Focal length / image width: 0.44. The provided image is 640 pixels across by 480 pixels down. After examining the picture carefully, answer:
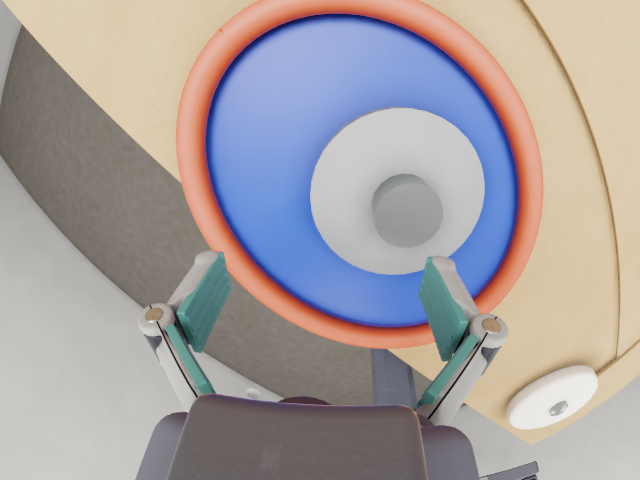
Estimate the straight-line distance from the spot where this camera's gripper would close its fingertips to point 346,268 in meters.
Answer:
0.095

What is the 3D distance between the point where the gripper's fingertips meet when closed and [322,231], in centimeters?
6.3

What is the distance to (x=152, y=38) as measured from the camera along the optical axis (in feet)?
0.554

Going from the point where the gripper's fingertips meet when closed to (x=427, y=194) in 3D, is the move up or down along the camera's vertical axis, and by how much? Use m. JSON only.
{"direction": "up", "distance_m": 0.042}

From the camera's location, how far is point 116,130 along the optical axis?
0.980m

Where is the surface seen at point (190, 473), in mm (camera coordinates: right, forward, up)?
(-15, 22, -27)

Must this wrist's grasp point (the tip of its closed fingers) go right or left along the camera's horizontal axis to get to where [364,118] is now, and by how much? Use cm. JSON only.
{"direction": "right", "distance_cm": 2.4}

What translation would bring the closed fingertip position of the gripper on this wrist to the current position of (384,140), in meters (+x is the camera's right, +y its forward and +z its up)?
(0.035, 0.018, 0.074)

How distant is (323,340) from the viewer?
151.7 centimetres

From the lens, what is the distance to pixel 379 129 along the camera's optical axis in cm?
15.3

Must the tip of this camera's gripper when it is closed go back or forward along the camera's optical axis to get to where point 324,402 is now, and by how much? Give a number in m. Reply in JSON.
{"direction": "back", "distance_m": 0.099}

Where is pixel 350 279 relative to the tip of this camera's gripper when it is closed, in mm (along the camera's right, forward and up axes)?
(23, 98, -16)

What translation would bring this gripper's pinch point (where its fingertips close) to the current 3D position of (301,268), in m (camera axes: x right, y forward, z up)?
(-0.017, 0.096, -0.007)

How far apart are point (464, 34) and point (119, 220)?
1.579m

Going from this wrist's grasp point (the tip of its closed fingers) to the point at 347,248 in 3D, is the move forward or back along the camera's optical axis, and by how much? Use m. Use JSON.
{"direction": "forward", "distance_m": 0.060}

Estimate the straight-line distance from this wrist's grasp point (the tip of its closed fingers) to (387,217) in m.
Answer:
0.052

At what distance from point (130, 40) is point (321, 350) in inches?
64.22

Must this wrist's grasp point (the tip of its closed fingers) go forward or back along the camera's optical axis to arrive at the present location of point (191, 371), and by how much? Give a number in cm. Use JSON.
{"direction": "back", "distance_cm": 6.3}

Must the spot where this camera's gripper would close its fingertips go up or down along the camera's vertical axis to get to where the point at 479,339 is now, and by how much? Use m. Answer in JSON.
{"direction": "down", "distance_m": 0.017}

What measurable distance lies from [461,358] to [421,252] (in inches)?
4.75
